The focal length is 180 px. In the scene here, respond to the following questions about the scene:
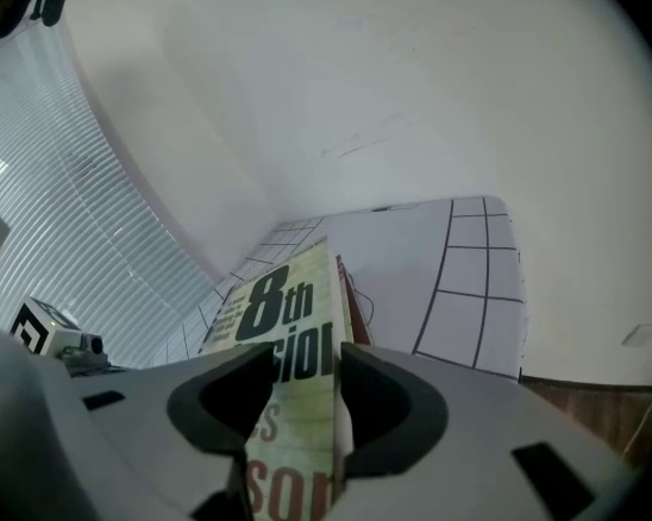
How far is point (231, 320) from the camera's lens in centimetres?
14.4

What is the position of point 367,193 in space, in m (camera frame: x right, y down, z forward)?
(0.085, -0.136, 0.352)

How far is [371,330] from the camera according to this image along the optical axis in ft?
0.590

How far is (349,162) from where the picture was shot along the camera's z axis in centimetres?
32.2

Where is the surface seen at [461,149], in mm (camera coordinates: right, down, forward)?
(196, -156, 203)

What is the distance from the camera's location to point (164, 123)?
0.321m

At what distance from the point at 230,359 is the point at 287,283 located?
73 mm

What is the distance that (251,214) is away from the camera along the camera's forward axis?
1.824 ft

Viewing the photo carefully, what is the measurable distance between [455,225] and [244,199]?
1.849ft

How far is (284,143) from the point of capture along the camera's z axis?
0.360 m

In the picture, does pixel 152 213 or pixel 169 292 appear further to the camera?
pixel 169 292

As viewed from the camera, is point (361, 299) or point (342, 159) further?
point (342, 159)

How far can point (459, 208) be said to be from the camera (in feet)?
0.781

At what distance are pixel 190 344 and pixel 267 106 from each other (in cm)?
55.5

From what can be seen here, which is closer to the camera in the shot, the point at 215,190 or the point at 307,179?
the point at 307,179

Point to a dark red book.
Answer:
(348, 307)

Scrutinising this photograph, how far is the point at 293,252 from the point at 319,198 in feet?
0.505

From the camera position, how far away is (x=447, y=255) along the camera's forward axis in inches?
7.75
